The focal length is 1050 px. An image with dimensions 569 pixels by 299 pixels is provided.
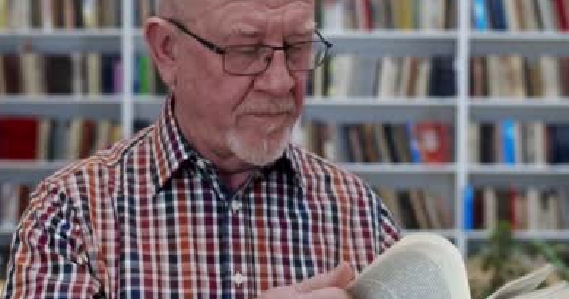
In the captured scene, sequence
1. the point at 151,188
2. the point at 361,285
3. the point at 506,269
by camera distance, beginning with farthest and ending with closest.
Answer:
1. the point at 506,269
2. the point at 151,188
3. the point at 361,285

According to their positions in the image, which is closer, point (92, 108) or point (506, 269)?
point (506, 269)

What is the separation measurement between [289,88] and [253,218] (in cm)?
20

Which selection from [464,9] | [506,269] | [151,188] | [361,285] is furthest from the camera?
[464,9]

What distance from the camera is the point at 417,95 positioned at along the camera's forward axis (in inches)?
224

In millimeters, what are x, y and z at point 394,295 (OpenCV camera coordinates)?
(111, 147, 1058)

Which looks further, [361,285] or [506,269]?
[506,269]

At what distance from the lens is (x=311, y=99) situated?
18.6 ft

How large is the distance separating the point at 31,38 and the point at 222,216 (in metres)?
4.82

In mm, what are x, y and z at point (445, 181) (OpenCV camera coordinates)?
(914, 182, 5964)

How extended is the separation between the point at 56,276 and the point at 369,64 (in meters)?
4.54

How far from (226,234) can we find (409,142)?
172 inches

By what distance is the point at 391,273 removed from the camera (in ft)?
3.50

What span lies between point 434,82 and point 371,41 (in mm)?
522

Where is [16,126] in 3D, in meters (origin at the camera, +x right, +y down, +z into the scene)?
(-1.48, -0.13, 5.76)

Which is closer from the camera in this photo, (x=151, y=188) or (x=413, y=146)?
(x=151, y=188)

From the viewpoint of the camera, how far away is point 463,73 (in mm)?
5640

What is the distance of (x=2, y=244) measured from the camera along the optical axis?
595cm

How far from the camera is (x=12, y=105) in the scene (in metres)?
6.02

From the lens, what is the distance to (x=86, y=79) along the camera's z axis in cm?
574

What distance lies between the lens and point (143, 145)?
1457 mm

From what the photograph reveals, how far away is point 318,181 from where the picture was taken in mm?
1504

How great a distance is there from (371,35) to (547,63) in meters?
0.96
